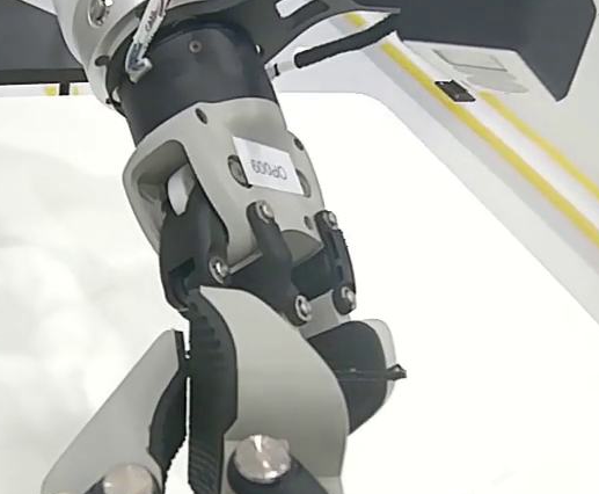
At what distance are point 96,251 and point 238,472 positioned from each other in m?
0.33

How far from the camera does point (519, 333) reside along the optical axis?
49.2 centimetres

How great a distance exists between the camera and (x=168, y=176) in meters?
0.19

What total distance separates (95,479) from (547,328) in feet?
1.62

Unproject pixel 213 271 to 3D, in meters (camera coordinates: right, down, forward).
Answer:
(-0.027, 0.009, 0.168)

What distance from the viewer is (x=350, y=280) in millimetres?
207

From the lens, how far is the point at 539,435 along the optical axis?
0.42 m

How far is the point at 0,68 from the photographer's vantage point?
76.3 centimetres

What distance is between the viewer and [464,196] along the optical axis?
60.6cm

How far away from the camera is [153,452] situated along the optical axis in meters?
0.09

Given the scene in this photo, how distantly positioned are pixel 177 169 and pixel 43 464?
0.18 m

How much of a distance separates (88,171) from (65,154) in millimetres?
24

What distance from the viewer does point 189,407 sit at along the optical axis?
0.344 ft

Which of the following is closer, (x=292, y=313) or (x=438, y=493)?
(x=292, y=313)

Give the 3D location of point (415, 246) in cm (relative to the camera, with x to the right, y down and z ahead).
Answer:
(9.8, 0.4, 51.7)

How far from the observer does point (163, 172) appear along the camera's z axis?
0.19 m

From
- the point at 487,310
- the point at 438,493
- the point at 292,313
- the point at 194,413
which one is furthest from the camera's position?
the point at 487,310

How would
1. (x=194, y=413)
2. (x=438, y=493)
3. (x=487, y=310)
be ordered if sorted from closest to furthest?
(x=194, y=413)
(x=438, y=493)
(x=487, y=310)

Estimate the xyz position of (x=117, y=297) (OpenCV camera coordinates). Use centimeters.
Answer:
(-12.1, 3.6, 35.5)

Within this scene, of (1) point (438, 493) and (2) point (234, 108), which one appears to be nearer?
(2) point (234, 108)

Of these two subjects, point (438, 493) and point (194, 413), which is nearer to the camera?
point (194, 413)

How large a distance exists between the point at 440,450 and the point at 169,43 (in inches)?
12.10
